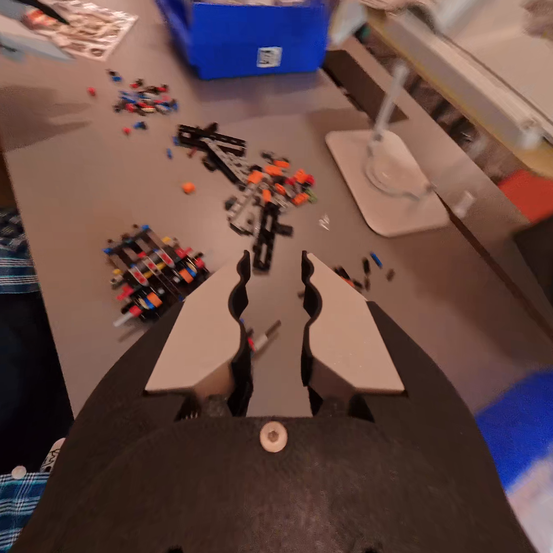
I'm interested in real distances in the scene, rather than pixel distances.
Measure how far the spot at column 159, row 275 and the spot at column 515, row 337 are from each other. Round it. Don't use digits. Answer: forty-nine centimetres
whats closer to the camera the spot at column 259, row 358 or the spot at column 266, row 26 Answer: the spot at column 259, row 358
How far back from the lens is the spot at column 515, row 337? Round it. Don't use digits. Answer: thirty-four centimetres
Of the spot at column 317, row 204 and the spot at column 203, row 279, which is a longer way from the camera? Answer: the spot at column 317, row 204
